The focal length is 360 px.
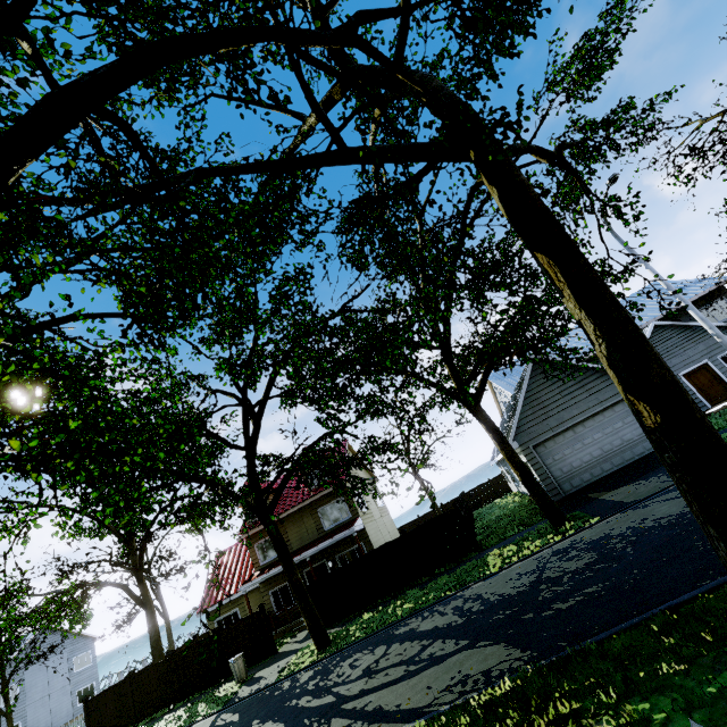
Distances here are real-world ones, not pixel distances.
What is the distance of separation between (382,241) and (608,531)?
15279 mm

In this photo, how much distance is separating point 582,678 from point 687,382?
21.9 metres

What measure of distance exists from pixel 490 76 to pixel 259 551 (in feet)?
87.7

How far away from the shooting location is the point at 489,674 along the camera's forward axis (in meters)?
6.39

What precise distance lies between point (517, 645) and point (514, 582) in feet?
13.0

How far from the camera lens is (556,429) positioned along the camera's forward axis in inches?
669

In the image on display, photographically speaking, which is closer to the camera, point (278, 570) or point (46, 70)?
point (46, 70)

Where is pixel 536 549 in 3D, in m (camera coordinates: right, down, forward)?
(5.83, 6.25, 12.23)

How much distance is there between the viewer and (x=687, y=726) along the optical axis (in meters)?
3.45

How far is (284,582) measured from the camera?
914 inches

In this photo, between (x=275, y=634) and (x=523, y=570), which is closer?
(x=523, y=570)

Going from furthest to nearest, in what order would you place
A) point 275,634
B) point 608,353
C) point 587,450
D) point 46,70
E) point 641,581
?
point 275,634 > point 587,450 > point 641,581 > point 46,70 > point 608,353

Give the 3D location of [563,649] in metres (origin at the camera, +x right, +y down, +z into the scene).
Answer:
(3.08, 4.39, 5.58)

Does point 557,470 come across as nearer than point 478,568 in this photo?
No

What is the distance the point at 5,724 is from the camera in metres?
31.8

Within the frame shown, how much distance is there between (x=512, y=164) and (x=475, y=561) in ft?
46.9

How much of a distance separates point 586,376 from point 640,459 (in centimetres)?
409

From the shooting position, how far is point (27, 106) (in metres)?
5.52

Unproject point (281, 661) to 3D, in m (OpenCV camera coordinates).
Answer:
(-3.50, 12.68, 15.46)

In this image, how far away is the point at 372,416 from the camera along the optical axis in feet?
76.4

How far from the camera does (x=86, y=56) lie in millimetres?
11227

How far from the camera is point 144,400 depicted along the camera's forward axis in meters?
10.2

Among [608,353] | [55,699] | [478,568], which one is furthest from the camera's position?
[55,699]
